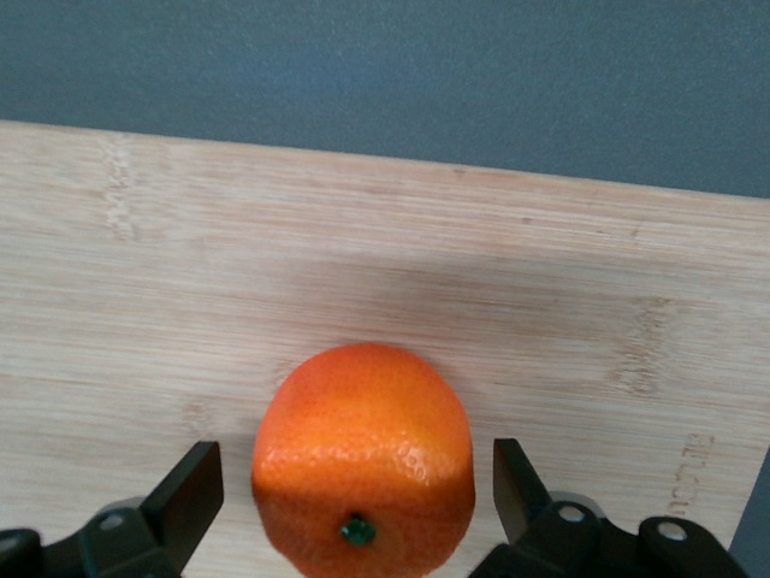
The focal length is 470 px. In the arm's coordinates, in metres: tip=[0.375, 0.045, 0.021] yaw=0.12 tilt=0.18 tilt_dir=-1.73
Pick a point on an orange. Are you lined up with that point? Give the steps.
Orange: at (362, 469)
Going straight down, the gripper lands at: (359, 470)
Gap right in the picture ≈ 0.005 m
Gap up in the picture ≈ 0.029 m
Picture right, in the arm's axes = (cos(yaw), sin(yaw)) = (cos(0.12), sin(0.12)) = (0.993, 0.120)
Picture up, in the arm's axes = (-sin(yaw), cos(yaw)) = (-0.120, 0.993)
Move = gap right × picture right + gap up × picture up = 0.005 × (0.993, 0.120) + 0.029 × (-0.120, 0.993) = (0.001, 0.029) m
New position = tip + move = (0.375, 0.045) + (0.001, 0.029) = (0.376, 0.074) m
Distance to move = √(0.001² + 0.029²) = 0.029 m
Lined up (within 0.02 m)? 0.029 ≥ 0.02, so no
